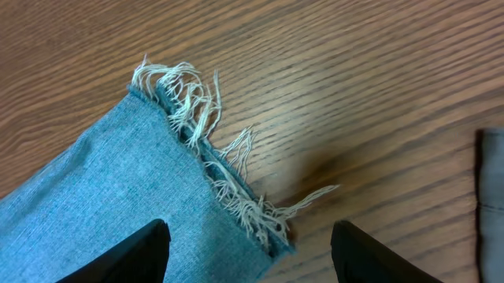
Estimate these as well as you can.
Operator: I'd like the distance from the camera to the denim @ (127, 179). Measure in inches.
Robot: 6.4 inches
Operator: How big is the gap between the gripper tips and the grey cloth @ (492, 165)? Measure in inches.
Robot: 4.7 inches
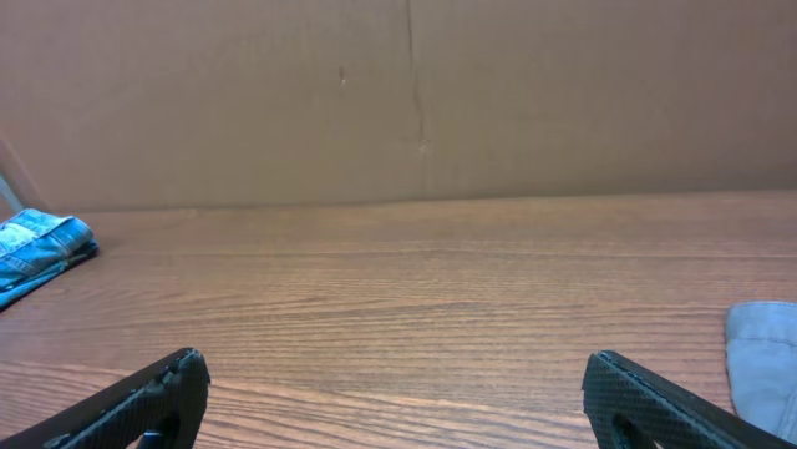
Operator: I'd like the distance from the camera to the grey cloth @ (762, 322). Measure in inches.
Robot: 11.6 inches
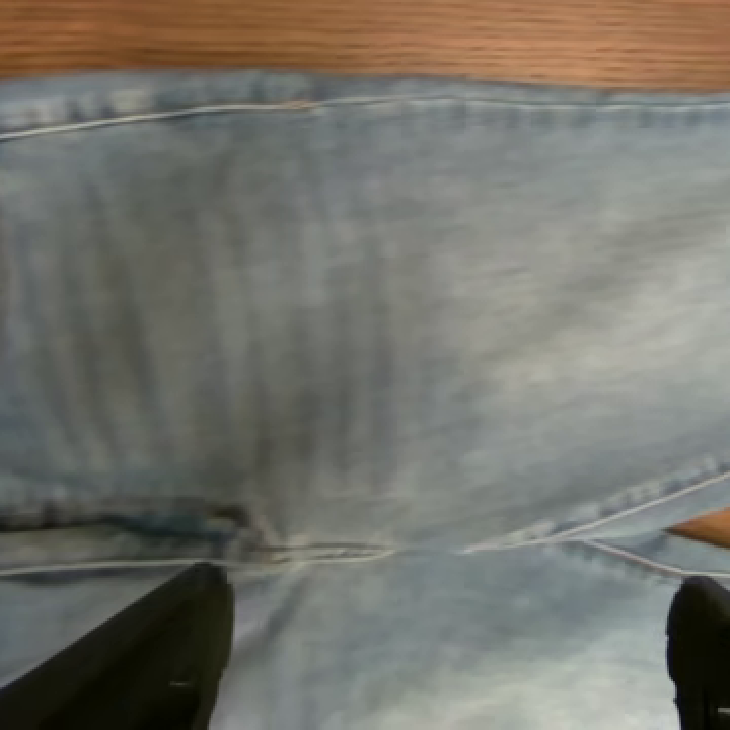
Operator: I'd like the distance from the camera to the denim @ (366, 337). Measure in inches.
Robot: 12.5 inches
